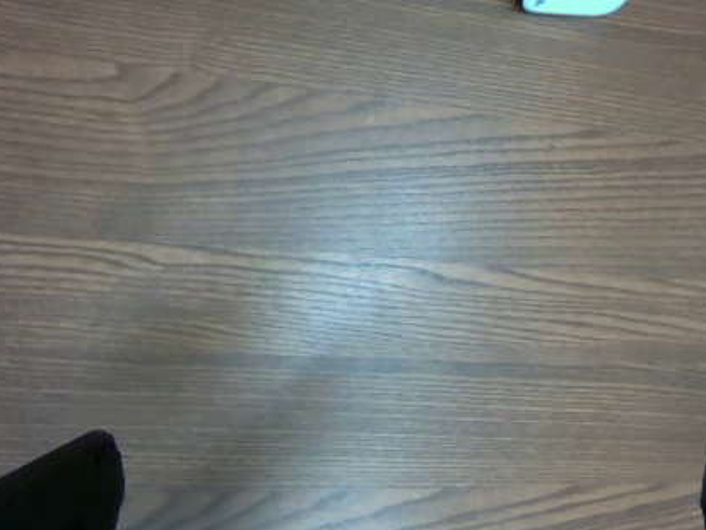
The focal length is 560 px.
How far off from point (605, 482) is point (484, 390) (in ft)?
0.41

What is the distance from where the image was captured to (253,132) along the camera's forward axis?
402mm

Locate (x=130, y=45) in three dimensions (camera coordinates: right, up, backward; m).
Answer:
(-0.152, 0.152, -0.397)

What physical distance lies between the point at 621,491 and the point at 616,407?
0.07 metres

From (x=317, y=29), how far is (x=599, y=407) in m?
0.36

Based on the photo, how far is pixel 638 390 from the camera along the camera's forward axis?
42.2 cm

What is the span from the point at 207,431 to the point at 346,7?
321 millimetres

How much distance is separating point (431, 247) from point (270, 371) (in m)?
0.14

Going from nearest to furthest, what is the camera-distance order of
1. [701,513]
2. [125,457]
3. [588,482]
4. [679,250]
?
[701,513] < [125,457] < [588,482] < [679,250]

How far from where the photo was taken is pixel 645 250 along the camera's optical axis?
43.4 centimetres

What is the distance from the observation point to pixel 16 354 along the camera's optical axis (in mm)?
369

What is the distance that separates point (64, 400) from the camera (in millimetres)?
370

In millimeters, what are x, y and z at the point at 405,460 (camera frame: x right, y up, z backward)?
(38, -140, -393)

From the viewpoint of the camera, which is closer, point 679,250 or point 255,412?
point 255,412

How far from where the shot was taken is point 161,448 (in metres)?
0.37

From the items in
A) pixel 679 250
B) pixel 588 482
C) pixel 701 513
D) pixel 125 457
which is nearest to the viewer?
pixel 701 513

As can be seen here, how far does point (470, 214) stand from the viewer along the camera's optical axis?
41.7 cm

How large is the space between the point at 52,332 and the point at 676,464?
468 millimetres

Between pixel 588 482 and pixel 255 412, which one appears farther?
pixel 588 482

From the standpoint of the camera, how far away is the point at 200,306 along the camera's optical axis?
386mm

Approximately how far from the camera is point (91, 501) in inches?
3.55

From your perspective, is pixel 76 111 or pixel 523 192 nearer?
pixel 76 111

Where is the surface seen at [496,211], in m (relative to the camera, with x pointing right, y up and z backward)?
(0.111, 0.041, -0.420)
